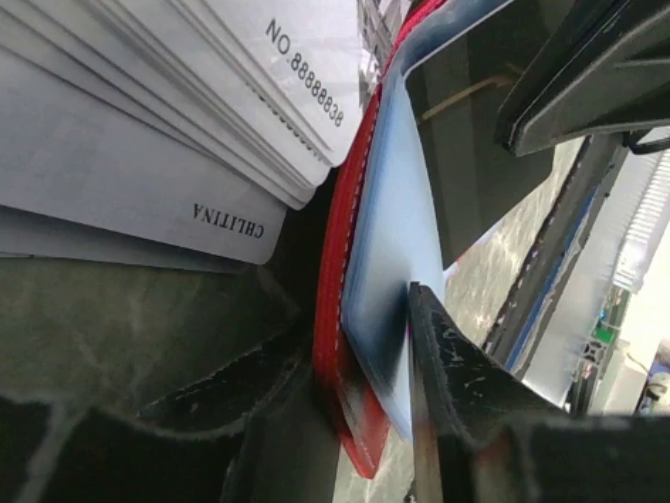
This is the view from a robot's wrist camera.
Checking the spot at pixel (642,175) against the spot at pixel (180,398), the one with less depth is the spot at pixel (180,398).
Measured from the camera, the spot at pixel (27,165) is 7 cm away.
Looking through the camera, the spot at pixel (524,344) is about 37 cm away.
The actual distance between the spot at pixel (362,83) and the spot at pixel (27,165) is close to 6 cm.
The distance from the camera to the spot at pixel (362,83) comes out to 10 cm.
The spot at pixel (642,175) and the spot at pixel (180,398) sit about 69 cm from each other.
